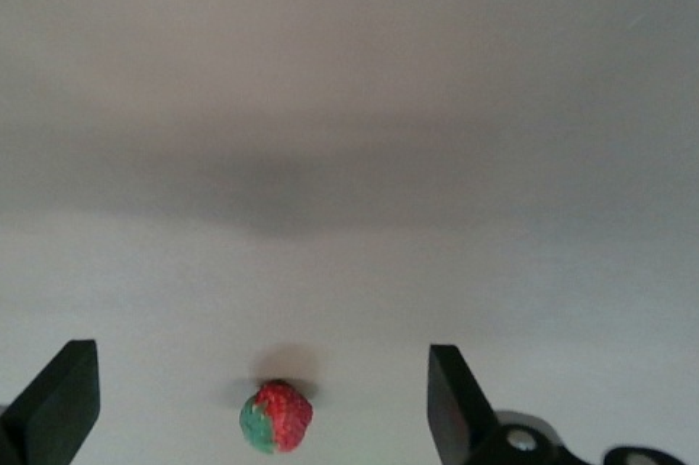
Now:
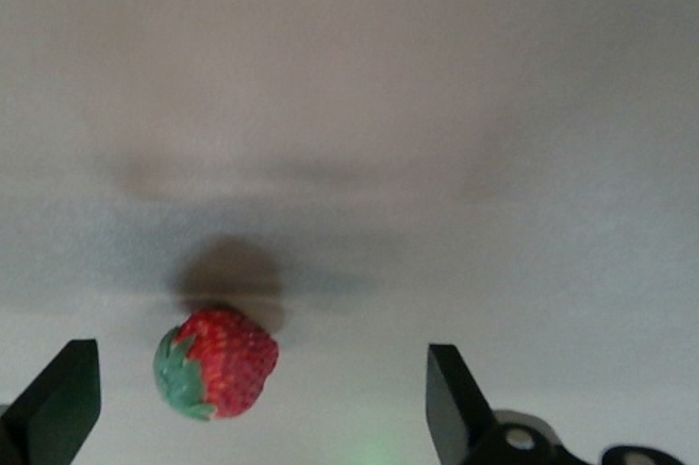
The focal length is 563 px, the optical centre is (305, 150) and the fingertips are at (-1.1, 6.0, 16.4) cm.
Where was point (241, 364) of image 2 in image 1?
[294, 419]
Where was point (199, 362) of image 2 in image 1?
[270, 418]
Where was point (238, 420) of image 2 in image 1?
[290, 453]
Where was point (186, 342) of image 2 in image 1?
[262, 404]
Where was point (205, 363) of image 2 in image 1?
[274, 418]
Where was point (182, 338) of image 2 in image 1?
[259, 402]
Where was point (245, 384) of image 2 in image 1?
[296, 431]
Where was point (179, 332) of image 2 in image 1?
[256, 399]
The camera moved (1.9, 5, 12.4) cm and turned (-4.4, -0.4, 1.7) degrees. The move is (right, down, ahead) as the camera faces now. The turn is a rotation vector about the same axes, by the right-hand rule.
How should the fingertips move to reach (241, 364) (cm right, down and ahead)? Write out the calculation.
Same point in image 1: (294, 419)
Lens distortion: small
Without the rotation = (294, 419) rotated by (4.4, 0.4, -1.7) degrees = (305, 368)
Disparity in x = 305 - 241 = 64 px
Pixels from centre = 305 - 305 = 0 px
Depth = (focal length * move right - pixels from centre * move ahead) / disparity = (563 * 1.9 - 0 * 12.4) / 64 = (1069.7 - 0) / 64 = 1069.7 / 64 = 16.7 cm
Right of the camera = (x - centre x) * depth / focal length = (241 - 305) * 16.7 / 563 = -1.9 cm
Down from the camera = (y - centre y) * depth / focal length = (364 - 150) * 16.7 / 563 = 6.3 cm
Offset = (right, down, depth) - fingertips = (-1.9, 6.3, 16.7) - (-1.1, 6.0, 16.4) = (-0.8, 0.3, 0.3) cm
Between the fingers? yes
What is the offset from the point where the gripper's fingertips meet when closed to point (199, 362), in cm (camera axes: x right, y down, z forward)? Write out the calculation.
Same point in image 1: (270, 418)
Lens distortion: small
Without the rotation = (270, 418) rotated by (4.4, 0.4, -1.7) degrees = (282, 367)
Disparity in x = 282 - 199 = 83 px
Pixels from centre = 282 - 305 = -23 px
Depth = (focal length * move right - pixels from centre * move ahead) / disparity = (563 * 1.9 - (-23) * 12.4) / 83 = (1069.7 - (-285.2)) / 83 = 1354.9 / 83 = 16.3 cm
Right of the camera = (x - centre x) * depth / focal length = (199 - 305) * 16.3 / 563 = -3.1 cm
Down from the camera = (y - centre y) * depth / focal length = (362 - 150) * 16.3 / 563 = 6.1 cm
Offset = (right, down, depth) - fingertips = (-3.1, 6.1, 16.3) - (-1.1, 6.0, 16.4) = (-2.0, 0.1, -0.1) cm
Between the fingers? maybe
